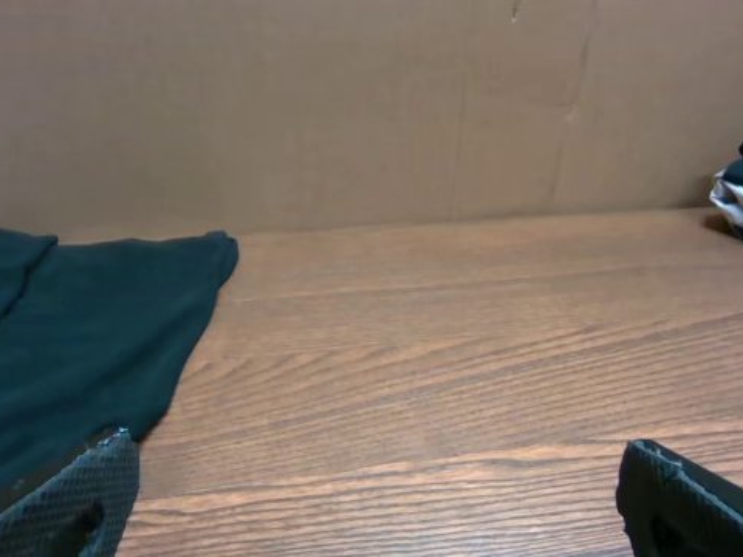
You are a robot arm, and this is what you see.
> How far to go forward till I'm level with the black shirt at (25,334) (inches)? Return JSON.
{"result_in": 10.2}
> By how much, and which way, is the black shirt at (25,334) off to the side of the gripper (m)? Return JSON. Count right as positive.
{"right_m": -0.279}
